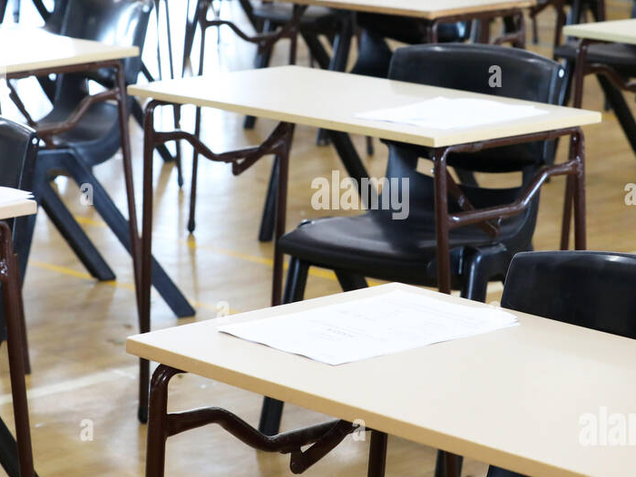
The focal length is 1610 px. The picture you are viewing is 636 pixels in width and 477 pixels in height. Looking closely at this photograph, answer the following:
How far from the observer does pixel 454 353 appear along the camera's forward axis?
2.14 metres

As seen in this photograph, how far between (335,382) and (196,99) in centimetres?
187

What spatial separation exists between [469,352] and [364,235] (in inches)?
65.6

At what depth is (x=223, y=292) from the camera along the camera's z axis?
192 inches

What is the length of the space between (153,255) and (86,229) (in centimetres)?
53

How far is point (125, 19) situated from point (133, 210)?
2.80 ft

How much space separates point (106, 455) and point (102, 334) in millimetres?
868

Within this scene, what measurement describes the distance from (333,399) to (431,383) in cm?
15

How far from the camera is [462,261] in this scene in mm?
3594

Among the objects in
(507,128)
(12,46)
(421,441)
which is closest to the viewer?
(421,441)

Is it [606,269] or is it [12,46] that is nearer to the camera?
[606,269]

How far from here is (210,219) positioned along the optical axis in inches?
226

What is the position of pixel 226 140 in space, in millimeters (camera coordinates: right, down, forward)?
(-387, -416, 6817)

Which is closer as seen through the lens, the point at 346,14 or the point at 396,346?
the point at 396,346

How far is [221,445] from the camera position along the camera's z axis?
381 centimetres

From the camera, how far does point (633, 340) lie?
2.24 meters

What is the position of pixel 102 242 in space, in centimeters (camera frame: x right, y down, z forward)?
(-73, 1, 548)

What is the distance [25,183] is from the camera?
313 centimetres

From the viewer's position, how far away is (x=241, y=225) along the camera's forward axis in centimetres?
567

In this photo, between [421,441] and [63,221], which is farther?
[63,221]

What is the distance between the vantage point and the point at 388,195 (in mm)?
3979

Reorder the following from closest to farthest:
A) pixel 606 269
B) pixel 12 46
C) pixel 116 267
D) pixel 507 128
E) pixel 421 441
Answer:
1. pixel 421 441
2. pixel 606 269
3. pixel 507 128
4. pixel 12 46
5. pixel 116 267

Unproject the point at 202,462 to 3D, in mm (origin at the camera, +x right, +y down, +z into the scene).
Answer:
(-264, 515, 3702)
